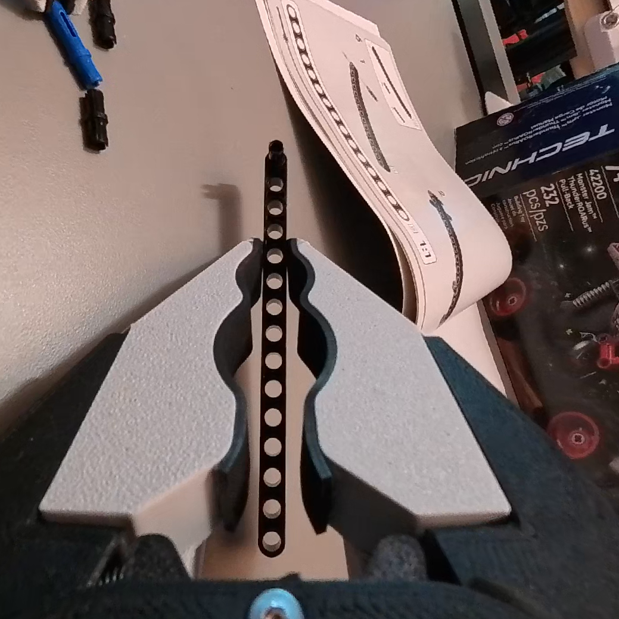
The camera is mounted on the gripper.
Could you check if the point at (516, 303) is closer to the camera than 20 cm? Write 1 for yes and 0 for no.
0
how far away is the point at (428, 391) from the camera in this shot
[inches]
3.3 in
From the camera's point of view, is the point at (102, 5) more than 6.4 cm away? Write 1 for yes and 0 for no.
1
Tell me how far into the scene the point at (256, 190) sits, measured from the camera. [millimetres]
175 mm
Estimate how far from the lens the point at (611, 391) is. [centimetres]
30.5 cm
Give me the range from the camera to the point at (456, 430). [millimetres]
78 mm
